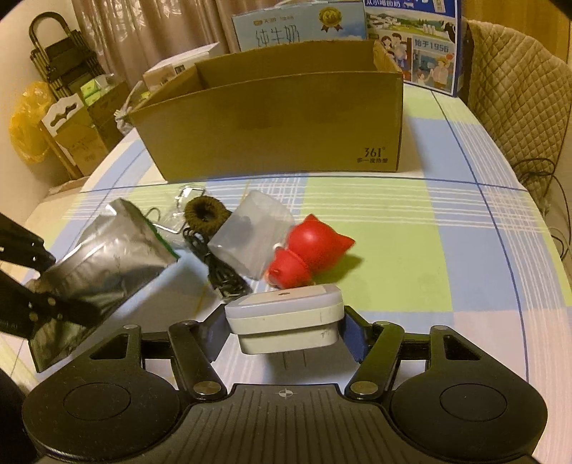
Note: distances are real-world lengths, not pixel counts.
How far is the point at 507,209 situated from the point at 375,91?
209 mm

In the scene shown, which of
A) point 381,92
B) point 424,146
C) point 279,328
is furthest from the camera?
point 424,146

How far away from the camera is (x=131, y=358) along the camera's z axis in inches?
2.48

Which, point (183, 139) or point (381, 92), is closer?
point (381, 92)

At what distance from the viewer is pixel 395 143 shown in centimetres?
27.0

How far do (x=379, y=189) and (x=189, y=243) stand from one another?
218 millimetres

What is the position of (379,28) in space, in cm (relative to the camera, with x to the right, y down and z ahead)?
(20.8, -48.4, 41.5)

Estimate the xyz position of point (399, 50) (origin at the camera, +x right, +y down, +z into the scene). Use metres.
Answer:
(0.250, -0.433, 0.431)

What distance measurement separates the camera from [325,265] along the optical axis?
0.21 meters

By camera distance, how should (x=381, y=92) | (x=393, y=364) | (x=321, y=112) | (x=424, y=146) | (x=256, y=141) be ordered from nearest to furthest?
(x=393, y=364) < (x=381, y=92) < (x=321, y=112) < (x=256, y=141) < (x=424, y=146)

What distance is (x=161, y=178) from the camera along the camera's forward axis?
15.49 inches

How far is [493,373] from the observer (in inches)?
2.01

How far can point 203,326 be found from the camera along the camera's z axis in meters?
0.10

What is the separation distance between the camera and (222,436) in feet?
0.14

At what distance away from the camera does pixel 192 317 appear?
23.1 cm

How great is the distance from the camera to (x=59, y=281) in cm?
15.1

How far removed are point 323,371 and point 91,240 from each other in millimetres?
205

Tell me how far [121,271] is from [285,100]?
0.738 feet

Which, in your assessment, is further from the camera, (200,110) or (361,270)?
(200,110)

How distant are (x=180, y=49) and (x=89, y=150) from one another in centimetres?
82.9

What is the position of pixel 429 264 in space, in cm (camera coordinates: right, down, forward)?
(13.2, 1.6, 22.1)

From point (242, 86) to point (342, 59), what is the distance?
0.24 m

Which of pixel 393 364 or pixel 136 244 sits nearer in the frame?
pixel 393 364
